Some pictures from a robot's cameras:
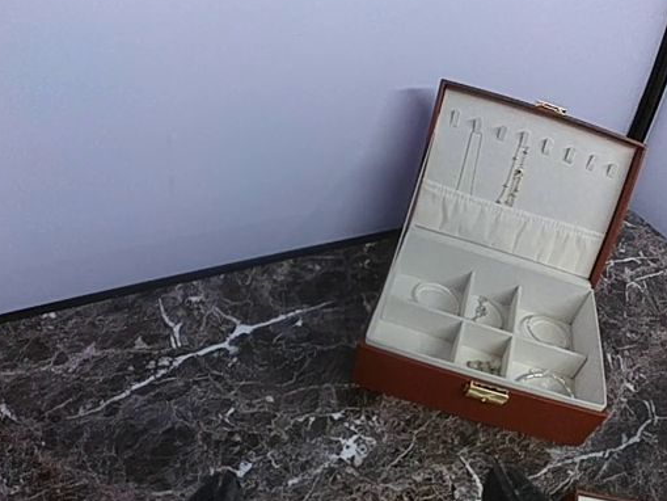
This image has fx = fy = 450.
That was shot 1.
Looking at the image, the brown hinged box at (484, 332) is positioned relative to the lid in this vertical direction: down.
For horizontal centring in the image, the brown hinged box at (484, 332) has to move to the left.
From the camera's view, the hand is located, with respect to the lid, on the left.
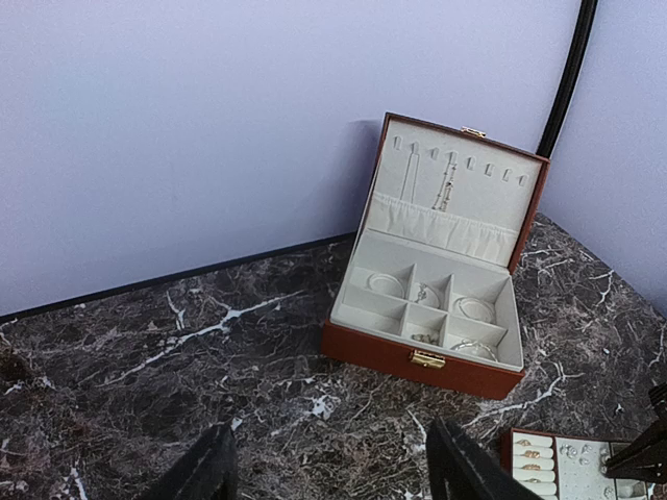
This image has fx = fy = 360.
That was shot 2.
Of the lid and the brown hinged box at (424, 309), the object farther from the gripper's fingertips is the lid.
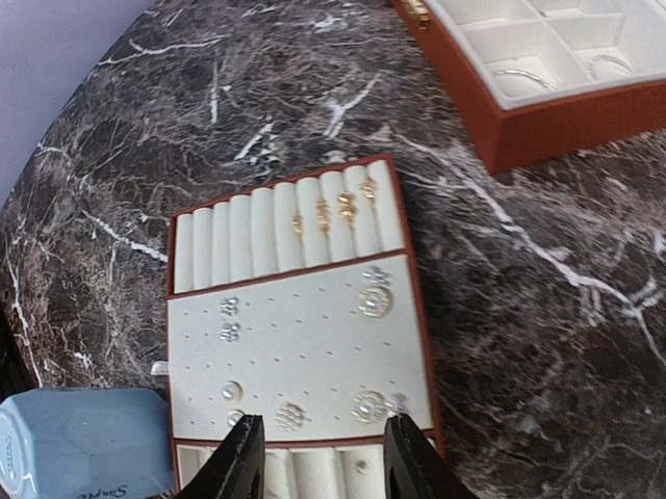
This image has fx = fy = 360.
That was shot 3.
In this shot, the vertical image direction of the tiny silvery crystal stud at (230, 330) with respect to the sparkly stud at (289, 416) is up.
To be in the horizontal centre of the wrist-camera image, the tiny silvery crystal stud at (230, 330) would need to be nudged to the right.
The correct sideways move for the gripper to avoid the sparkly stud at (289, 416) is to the right.
